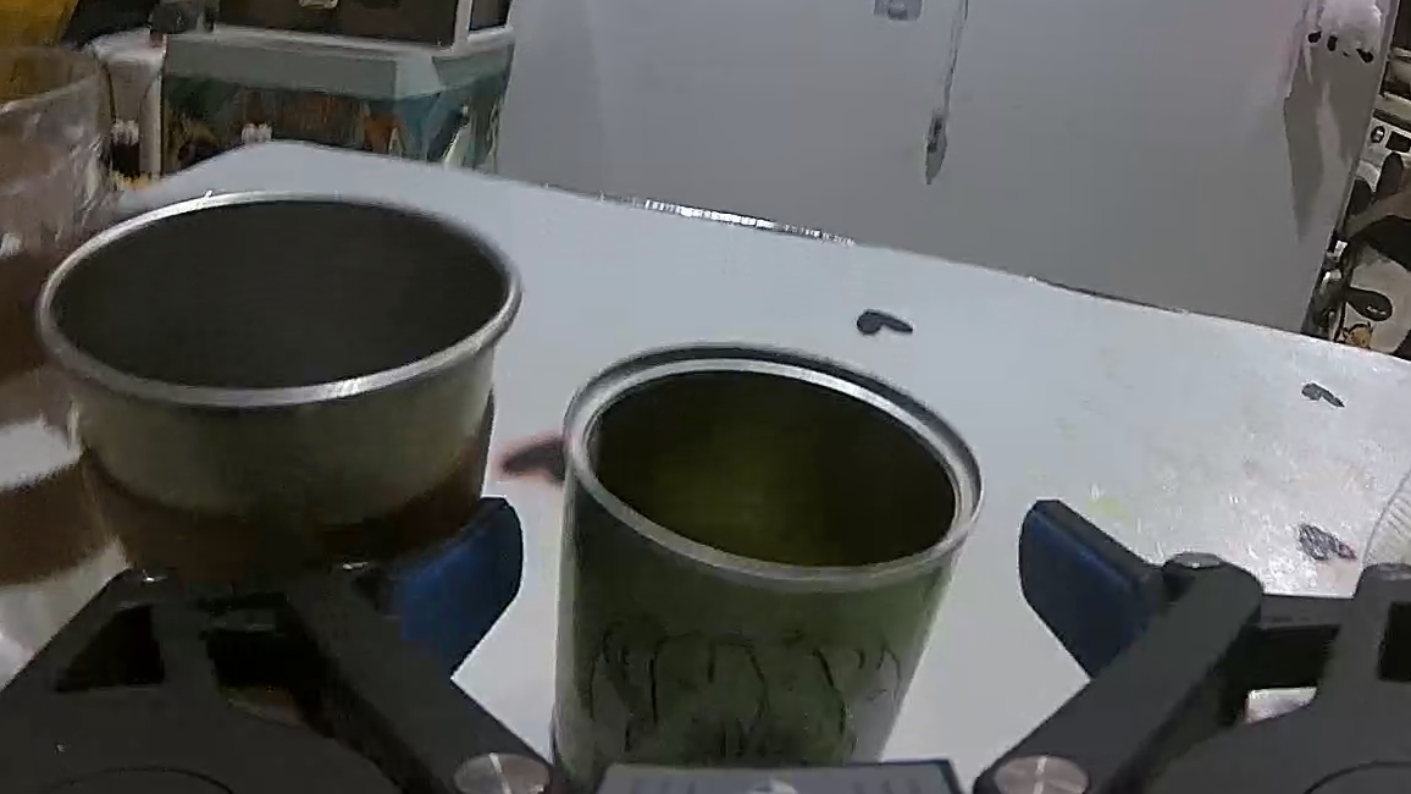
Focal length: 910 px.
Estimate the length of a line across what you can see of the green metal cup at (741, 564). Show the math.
Real size ≈ 6.6 cm
Edges: (560, 558), (953, 572)
Apparent size = √((953 − 560)² + (572 − 558)²) = 393 px
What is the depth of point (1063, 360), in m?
0.422
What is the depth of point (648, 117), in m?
1.123
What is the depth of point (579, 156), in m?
1.148
